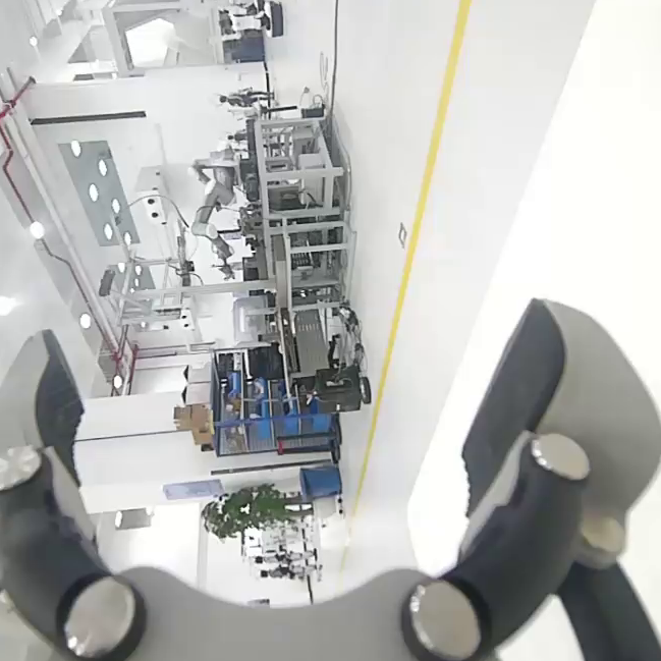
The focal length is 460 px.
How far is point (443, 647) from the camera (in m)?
0.053
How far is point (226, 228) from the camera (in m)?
4.681
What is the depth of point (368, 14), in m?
2.967
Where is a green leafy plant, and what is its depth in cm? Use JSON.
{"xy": [248, 509], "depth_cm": 590.5}
